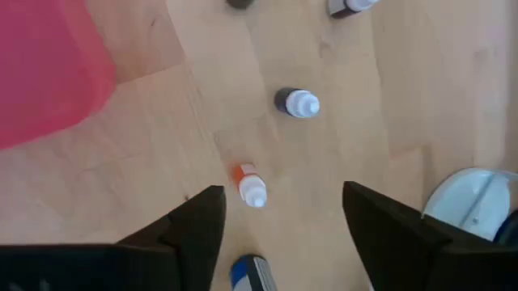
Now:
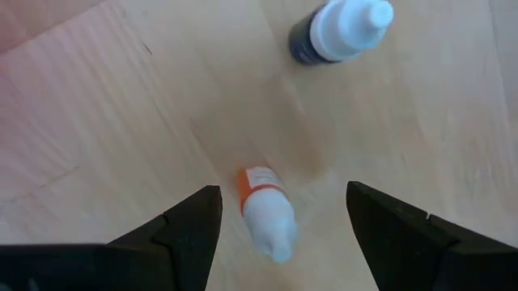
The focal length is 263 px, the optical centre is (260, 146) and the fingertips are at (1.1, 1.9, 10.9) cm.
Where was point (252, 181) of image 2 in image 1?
[244, 170]
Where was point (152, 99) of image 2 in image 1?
[195, 119]
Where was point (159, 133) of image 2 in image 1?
[195, 138]
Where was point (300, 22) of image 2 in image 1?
[282, 91]
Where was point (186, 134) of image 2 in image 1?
[210, 140]
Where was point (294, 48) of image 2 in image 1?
[276, 103]
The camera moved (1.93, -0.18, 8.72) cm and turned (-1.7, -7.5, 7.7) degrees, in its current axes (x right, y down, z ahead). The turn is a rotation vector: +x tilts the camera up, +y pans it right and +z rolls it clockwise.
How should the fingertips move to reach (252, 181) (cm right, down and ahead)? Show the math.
Match in image 1: (244, 170)
Lens distortion: small
Without the rotation = (244, 170) rotated by (1.7, 7.5, -7.7) degrees = (281, 162)
Disparity in x = 281 - 252 = 29 px
Pixels from centre = 281 - 260 = 21 px
Depth = (focal length × move right - pixels from centre × move ahead) / disparity = (263 × 1.93 - 21 × 8.72) / 29 = (507.59 - 183.12) / 29 = 324.47 / 29 = 11.2 cm
Right of the camera = (x - centre x) × depth / focal length = (252 - 260) × 11.2 / 263 = -0.3 cm
Down from the camera = (y - centre y) × depth / focal length = (181 - 146) × 11.2 / 263 = 1.5 cm
From the fingertips = (right, down, depth) - fingertips = (-0.3, 1.5, 11.2) - (1.1, 1.9, 10.9) = (-1.4, -0.4, 0.3) cm
Between the fingers? yes
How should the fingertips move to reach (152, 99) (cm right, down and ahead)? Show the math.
Match in image 1: (195, 119)
Lens distortion: small
Without the rotation = (195, 119) rotated by (1.7, 7.5, -7.7) degrees = (227, 118)
Disparity in x = 227 - 152 = 75 px
Pixels from centre = 227 - 260 = -33 px
Depth = (focal length × move right - pixels from centre × move ahead) / disparity = (263 × 1.93 - (-33) × 8.72) / 75 = (507.59 - (-287.76)) / 75 = 795.35 / 75 = 10.6 cm
Right of the camera = (x - centre x) × depth / focal length = (152 - 260) × 10.6 / 263 = -4.4 cm
Down from the camera = (y - centre y) × depth / focal length = (99 - 146) × 10.6 / 263 = -1.9 cm
From the fingertips = (right, down, depth) - fingertips = (-4.4, -1.9, 10.6) - (1.1, 1.9, 10.9) = (-5.5, -3.8, -0.3) cm
Between the fingers? no
